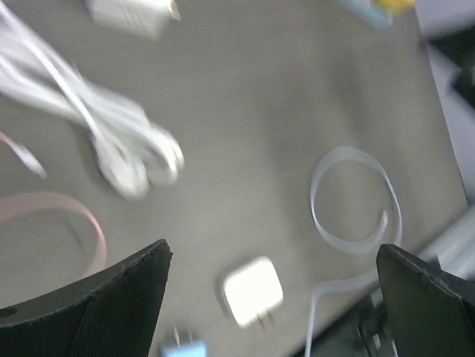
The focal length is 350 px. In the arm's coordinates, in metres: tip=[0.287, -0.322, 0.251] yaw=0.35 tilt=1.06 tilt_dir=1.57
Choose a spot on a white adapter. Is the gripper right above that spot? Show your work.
White adapter: at (143, 11)
Spot straight below the gripper: (154, 239)
Error right in the image ≈ -0.024 m
Error up in the image ≈ 0.214 m
Image right, in the arm's axes = (cos(yaw), sin(yaw)) = (cos(0.35), sin(0.35)) = (0.939, 0.343)
Image up, in the arm's axes = (-sin(yaw), cos(yaw)) = (-0.343, 0.939)
Move = error right × image right + error up × image up = -0.024 × (0.939, 0.343) + 0.214 × (-0.343, 0.939) = (-0.096, 0.193) m
Target = tip + move = (0.287, -0.322) + (-0.096, 0.193) = (0.191, -0.129) m
Length of the move = √((-0.096)² + 0.193²) = 0.216 m
Lined up (within 0.02 m)? 0.216 ≥ 0.02, so no
